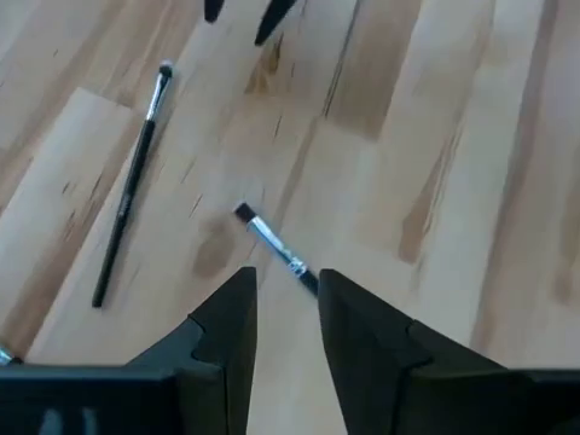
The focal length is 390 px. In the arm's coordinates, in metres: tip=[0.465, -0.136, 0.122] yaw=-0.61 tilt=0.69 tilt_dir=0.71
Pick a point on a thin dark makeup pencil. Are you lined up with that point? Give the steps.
Thin dark makeup pencil: pixel (166, 70)
Going straight down, the gripper lands at: (239, 316)
Gap right in the image: about -0.047 m
Gap up in the image: about 0.138 m
Image right, in the arm's axes = (cos(yaw), sin(yaw)) = (cos(-0.61), sin(-0.61)) = (0.820, -0.573)
Image up, in the arm's axes = (-sin(yaw), cos(yaw)) = (0.573, 0.820)
Move = gap right * image right + gap up * image up = -0.047 * (0.820, -0.573) + 0.138 * (0.573, 0.820) = (0.041, 0.140) m
Goal = tip + move = (0.465, -0.136) + (0.041, 0.140) = (0.506, 0.004) m
Length of the move = sqrt(0.041^2 + 0.140^2) = 0.146 m
Lined up (within 0.02 m)? 0.146 >= 0.02, so no
